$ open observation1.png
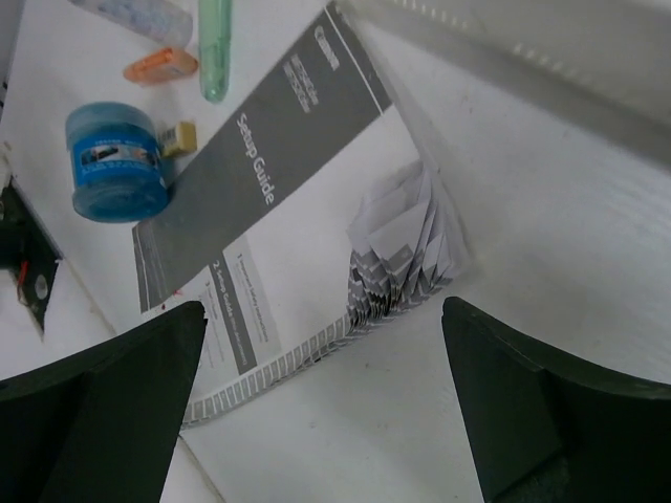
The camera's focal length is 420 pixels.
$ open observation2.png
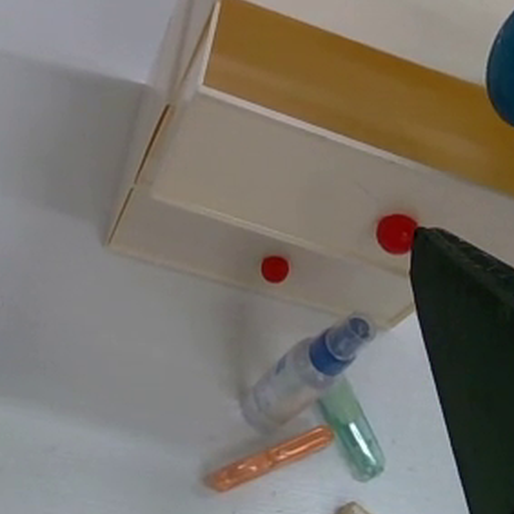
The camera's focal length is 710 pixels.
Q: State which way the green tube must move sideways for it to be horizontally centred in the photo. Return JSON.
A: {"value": "left"}
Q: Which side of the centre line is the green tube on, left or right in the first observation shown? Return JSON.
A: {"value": "left"}
